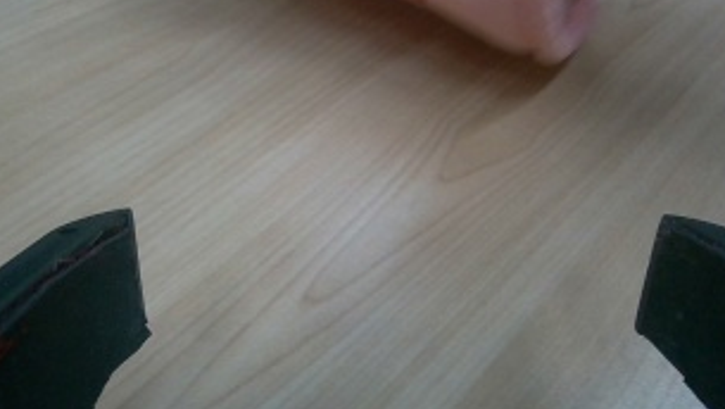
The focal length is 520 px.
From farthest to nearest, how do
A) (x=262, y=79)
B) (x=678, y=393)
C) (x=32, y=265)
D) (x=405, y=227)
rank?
(x=262, y=79) > (x=405, y=227) > (x=678, y=393) > (x=32, y=265)

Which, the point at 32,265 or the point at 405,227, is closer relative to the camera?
the point at 32,265

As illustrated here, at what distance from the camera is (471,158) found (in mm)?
174

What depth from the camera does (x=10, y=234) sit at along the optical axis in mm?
165

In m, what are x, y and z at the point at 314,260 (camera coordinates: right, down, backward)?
(-0.014, 0.017, -0.152)

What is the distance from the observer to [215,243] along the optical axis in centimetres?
15.8

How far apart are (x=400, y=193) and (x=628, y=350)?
7.6 cm

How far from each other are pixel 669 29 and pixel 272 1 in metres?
0.173

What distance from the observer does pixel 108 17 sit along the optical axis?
0.816 feet

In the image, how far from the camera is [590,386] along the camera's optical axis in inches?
4.91

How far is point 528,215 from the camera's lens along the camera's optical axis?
15.8 cm

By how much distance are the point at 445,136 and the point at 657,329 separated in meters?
0.104

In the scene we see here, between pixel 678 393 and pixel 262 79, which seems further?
pixel 262 79

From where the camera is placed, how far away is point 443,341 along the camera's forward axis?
0.134 meters

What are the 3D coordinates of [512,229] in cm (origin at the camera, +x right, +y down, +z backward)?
(4.4, 0.7, -15.5)

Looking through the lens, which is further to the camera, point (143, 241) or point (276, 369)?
point (143, 241)

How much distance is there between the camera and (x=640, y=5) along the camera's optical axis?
0.225 metres

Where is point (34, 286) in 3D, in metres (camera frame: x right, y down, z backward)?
(-0.041, 0.010, -0.062)

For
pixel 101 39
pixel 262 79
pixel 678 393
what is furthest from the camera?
pixel 101 39

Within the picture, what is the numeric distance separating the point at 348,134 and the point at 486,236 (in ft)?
0.205

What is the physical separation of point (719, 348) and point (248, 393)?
0.325 feet

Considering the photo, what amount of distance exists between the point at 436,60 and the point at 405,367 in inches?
5.05

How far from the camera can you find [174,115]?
0.198 meters
